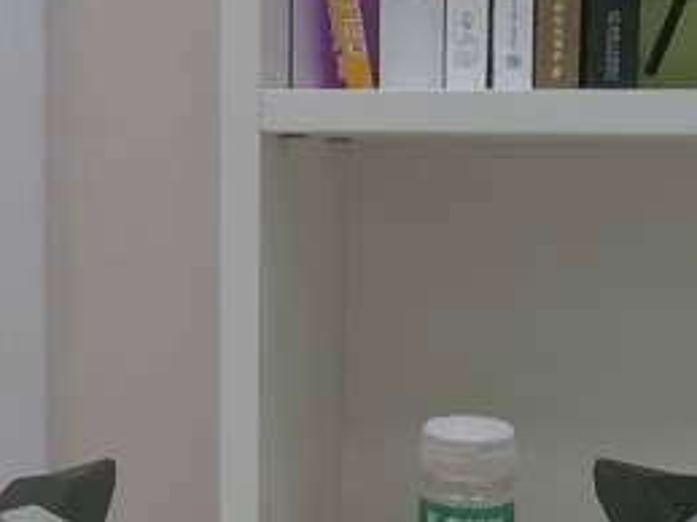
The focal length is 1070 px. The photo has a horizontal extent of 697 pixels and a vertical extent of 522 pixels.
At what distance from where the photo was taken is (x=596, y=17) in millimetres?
478

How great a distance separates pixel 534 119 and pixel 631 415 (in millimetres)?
302

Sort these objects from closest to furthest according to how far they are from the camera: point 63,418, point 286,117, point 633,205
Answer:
point 286,117 < point 633,205 < point 63,418

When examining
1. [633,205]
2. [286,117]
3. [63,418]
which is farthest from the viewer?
[63,418]

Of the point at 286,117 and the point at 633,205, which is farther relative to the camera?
the point at 633,205

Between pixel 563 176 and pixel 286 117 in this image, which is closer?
pixel 286 117

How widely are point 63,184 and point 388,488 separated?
1.007 feet

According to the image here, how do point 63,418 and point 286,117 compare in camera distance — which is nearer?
point 286,117

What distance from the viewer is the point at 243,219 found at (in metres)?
0.457

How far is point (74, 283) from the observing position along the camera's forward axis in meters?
0.740

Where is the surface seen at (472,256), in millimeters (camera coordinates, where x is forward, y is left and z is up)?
(681, -78, 3)

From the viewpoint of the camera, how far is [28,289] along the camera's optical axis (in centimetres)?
73.2

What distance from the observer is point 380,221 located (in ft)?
2.259

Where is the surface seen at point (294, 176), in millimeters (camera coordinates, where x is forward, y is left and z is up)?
(524, 28, 43)

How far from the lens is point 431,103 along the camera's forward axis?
446mm

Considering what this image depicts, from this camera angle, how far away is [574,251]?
671 mm

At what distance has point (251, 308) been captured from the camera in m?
0.460

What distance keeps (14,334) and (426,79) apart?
0.388 m

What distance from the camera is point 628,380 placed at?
0.675 m

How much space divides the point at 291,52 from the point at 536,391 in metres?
0.295

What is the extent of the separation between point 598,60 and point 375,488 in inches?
13.63

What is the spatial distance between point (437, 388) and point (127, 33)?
0.318 meters

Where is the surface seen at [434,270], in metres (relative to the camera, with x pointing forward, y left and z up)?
(0.687, -0.054, -0.005)
